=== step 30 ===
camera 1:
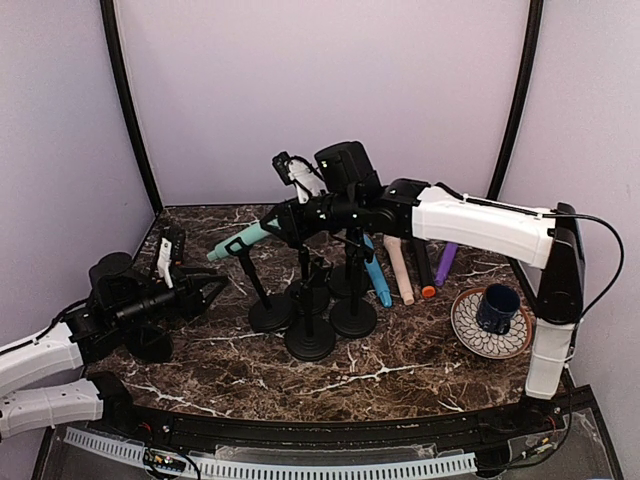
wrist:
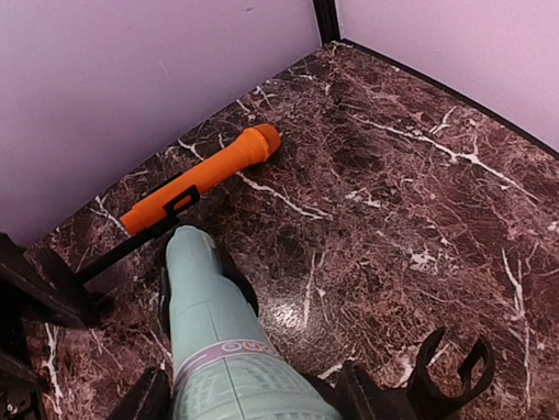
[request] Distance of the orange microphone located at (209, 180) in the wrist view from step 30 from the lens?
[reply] 44.8 cm
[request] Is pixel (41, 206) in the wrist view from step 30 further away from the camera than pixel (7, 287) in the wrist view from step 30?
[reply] yes
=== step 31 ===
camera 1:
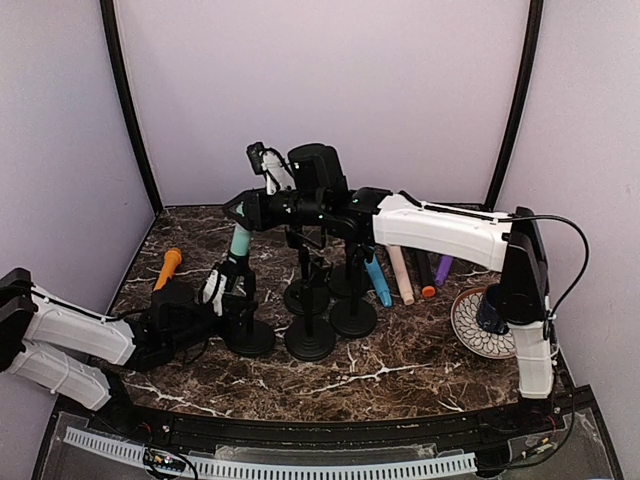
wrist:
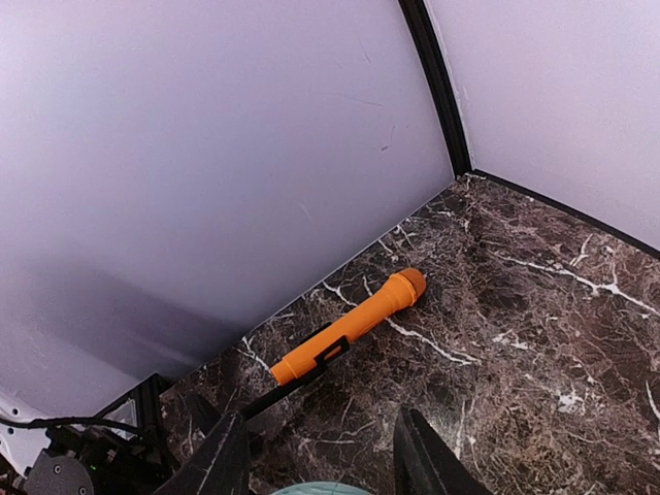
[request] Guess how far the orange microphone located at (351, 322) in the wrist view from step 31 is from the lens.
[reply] 42.1 cm
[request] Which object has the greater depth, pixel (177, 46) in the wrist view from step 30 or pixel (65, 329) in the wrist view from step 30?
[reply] pixel (177, 46) in the wrist view from step 30
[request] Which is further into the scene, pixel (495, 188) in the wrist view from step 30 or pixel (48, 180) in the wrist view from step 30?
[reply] pixel (48, 180) in the wrist view from step 30
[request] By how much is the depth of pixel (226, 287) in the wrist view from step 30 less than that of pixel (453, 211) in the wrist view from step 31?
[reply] 42.5 cm
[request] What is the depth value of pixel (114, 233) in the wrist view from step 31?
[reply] 45.5 cm
